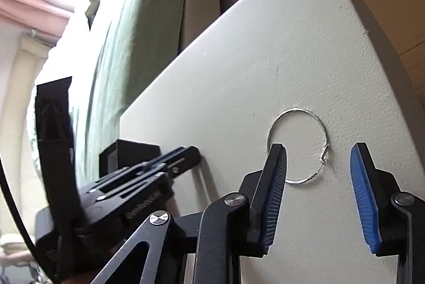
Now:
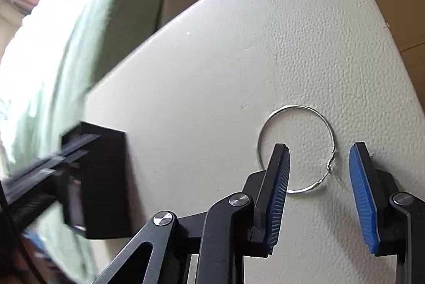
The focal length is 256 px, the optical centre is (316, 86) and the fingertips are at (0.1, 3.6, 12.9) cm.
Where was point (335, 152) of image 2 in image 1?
[327, 146]
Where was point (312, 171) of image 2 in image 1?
[310, 164]
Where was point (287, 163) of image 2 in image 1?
[283, 164]
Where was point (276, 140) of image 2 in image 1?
[281, 140]
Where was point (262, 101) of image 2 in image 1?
[267, 108]
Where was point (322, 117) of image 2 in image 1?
[316, 117]
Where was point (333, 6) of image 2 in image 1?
[322, 19]
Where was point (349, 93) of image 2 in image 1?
[337, 95]
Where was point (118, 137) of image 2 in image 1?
[152, 150]
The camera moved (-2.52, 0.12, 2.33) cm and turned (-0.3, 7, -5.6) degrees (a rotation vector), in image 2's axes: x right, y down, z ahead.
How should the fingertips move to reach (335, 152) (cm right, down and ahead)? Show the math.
Same point in image 1: (327, 146)
Lens distortion: small
Without the rotation = (327, 146) rotated by (0.3, -7, 5.6) degrees = (290, 144)
Parallax in x = 290 - 335 = -45 px
Pixels from centre = 290 - 316 = -26 px
Depth = (focal length · move right - pixels from centre · move ahead) / parallax = (256 · (-2.52) - (-26) · 2.33) / (-45) = (-645.12 - (-60.58)) / (-45) = -584.54 / (-45) = 13.0 cm
Right of the camera = (x - centre x) · depth / focal length = (335 - 316) · 13.0 / 256 = 1.0 cm
Down from the camera = (y - centre y) · depth / focal length = (152 - 86) · 13.0 / 256 = 3.4 cm
From the fingertips = (right, down, depth) - fingertips = (1.0, 3.4, 13.0) - (0.1, 3.6, 12.9) = (0.9, -0.2, 0.1) cm
If I closed now, would that point be between the fingertips? yes
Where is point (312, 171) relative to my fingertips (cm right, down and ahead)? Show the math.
Same point in image 1: (310, 164)
Lens distortion: small
Without the rotation = (310, 164) rotated by (0.3, -7, 5.6) degrees = (271, 161)
Parallax in x = 271 - 312 = -41 px
Pixels from centre = 271 - 316 = -45 px
Depth = (focal length · move right - pixels from centre · move ahead) / parallax = (256 · (-2.52) - (-45) · 2.33) / (-41) = (-645.12 - (-104.85)) / (-41) = -540.27 / (-41) = 13.2 cm
Right of the camera = (x - centre x) · depth / focal length = (312 - 316) · 13.2 / 256 = -0.2 cm
Down from the camera = (y - centre y) · depth / focal length = (171 - 86) · 13.2 / 256 = 4.4 cm
From the fingertips = (right, down, depth) - fingertips = (-0.2, 4.4, 13.2) - (0.1, 3.6, 12.9) = (-0.3, 0.8, 0.3) cm
If I closed now, would that point be between the fingertips? yes
